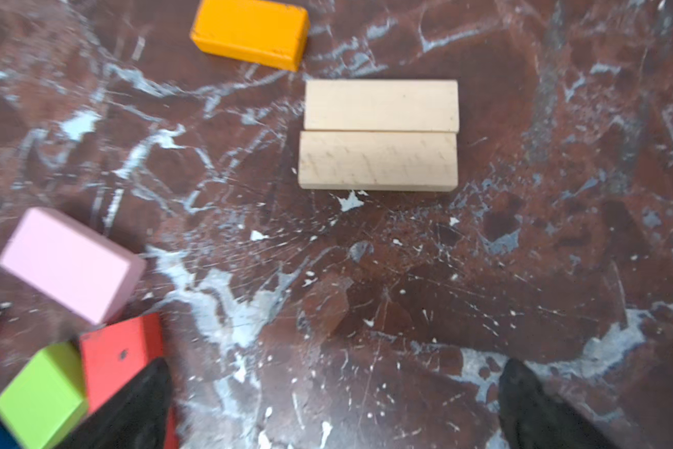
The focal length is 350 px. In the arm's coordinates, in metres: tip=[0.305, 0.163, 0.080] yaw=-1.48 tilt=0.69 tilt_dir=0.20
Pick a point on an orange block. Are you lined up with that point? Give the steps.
Orange block: at (250, 30)
Where the gripper would land if it went straight down: (341, 324)
Error right in the image ≈ -0.046 m
Error up in the image ≈ 0.140 m
Image right, in the arm's axes = (cos(yaw), sin(yaw)) = (cos(-1.48), sin(-1.48)) = (0.091, -0.996)
Image up, in the arm's axes = (-sin(yaw), cos(yaw)) = (0.996, 0.091)
Move = error right * image right + error up * image up = -0.046 * (0.091, -0.996) + 0.140 * (0.996, 0.091) = (0.135, 0.059) m
Target = tip + move = (0.305, 0.163) + (0.135, 0.059) = (0.440, 0.222) m
Distance to move = sqrt(0.135^2 + 0.059^2) = 0.147 m
Lined up (within 0.02 m)? 0.147 >= 0.02, so no
